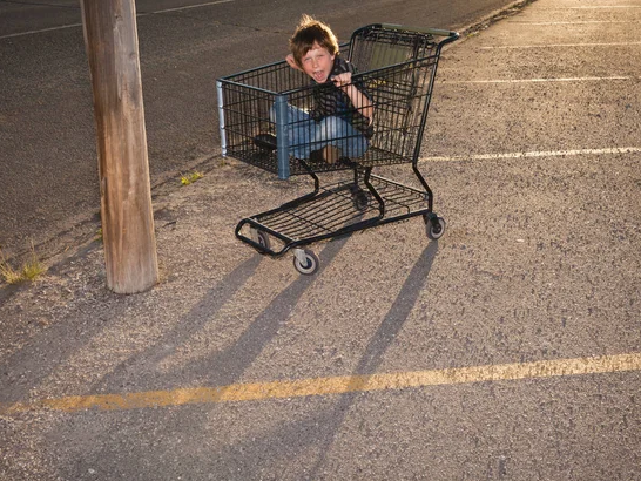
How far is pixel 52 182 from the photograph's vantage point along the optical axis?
262 inches

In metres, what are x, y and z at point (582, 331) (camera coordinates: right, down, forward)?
(1.47, 0.51, 4.41)

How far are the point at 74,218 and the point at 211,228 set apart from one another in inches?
43.2

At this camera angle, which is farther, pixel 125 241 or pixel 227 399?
pixel 125 241

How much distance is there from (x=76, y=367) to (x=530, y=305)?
260 centimetres

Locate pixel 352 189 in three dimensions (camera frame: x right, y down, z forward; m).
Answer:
(0.24, -0.39, 5.94)

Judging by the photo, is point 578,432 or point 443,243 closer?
point 578,432

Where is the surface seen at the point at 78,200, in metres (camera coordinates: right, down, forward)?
(-1.95, -0.33, 6.31)

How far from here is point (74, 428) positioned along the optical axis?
3.62m

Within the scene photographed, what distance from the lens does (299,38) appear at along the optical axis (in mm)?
4935

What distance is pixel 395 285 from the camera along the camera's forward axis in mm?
4925

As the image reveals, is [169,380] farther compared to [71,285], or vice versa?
[71,285]

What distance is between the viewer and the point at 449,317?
4.55m

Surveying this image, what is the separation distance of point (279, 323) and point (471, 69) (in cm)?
770

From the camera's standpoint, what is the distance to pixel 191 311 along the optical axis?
4600 mm

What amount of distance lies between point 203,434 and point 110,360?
83 cm

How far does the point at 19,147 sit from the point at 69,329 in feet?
11.9

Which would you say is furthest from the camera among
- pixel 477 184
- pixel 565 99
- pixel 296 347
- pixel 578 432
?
pixel 565 99

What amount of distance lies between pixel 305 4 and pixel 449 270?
14.4 meters

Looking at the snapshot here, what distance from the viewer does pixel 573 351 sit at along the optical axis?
4220 millimetres

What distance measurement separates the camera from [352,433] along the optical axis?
3.58m

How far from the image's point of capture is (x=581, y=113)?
871 cm

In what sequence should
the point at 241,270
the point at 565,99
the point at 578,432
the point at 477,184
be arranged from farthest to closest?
1. the point at 565,99
2. the point at 477,184
3. the point at 241,270
4. the point at 578,432
